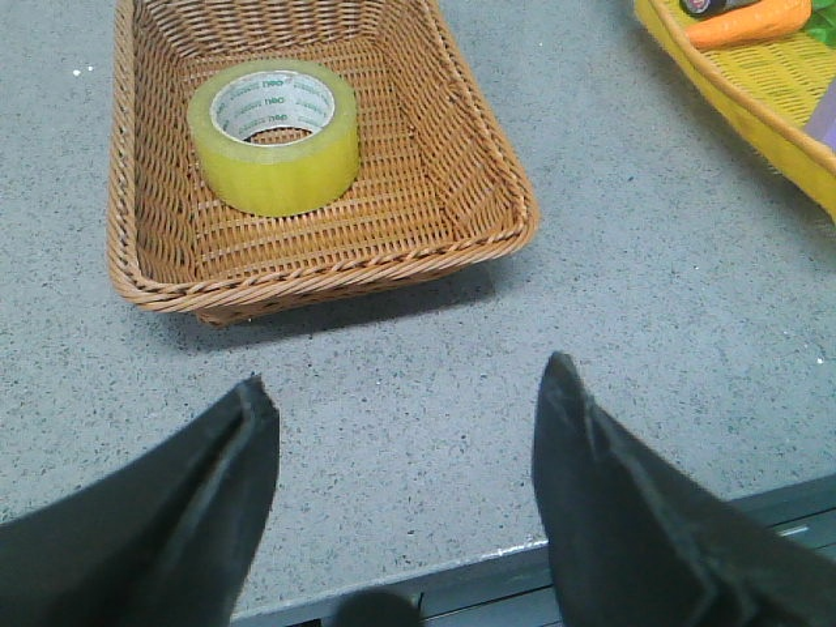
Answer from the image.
**Using a camera-centered coordinate system with x right, y down, z forward, where is the carrot, in cm?**
(31.4, -24.0, 58.6)

**Roughly where is the tape relative to the camera, in cm? Use x right, y down, z forward for the axes and give x, y, z.**
(-8.0, -6.9, 41.1)

